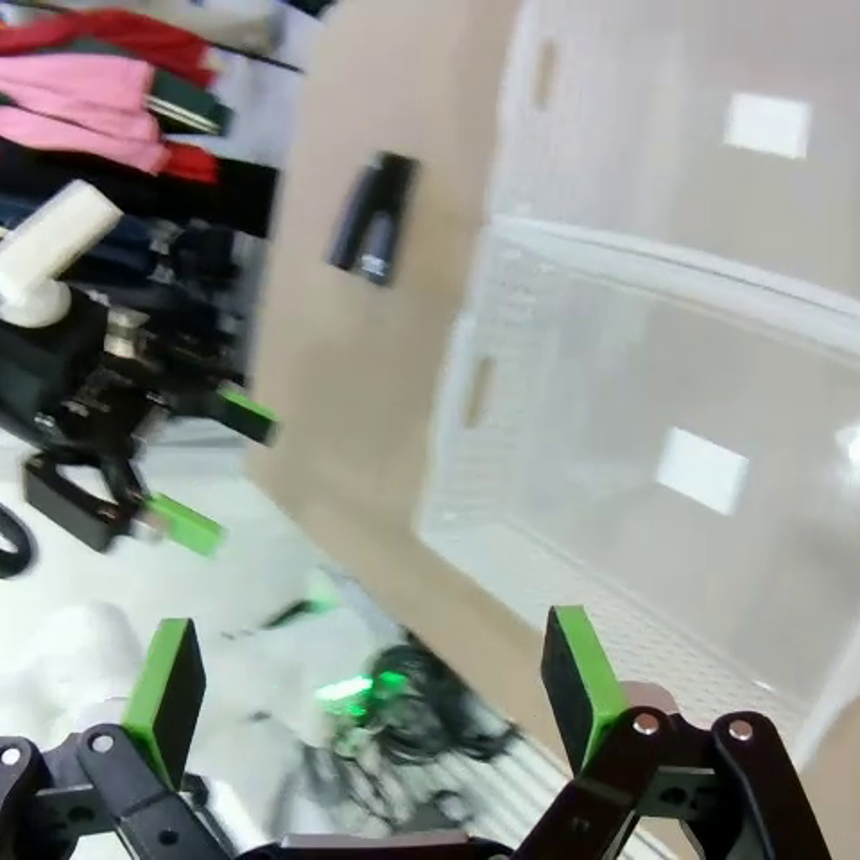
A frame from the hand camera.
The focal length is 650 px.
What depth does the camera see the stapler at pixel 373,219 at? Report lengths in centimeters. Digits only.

54.9

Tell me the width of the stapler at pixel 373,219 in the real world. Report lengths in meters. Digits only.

0.052

